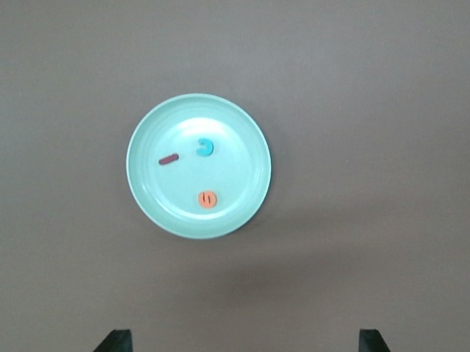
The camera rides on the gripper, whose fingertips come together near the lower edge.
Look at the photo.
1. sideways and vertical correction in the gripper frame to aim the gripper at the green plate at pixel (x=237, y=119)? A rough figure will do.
0.04 m left, then 0.13 m up
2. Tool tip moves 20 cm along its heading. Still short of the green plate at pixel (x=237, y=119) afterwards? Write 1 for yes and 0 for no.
1
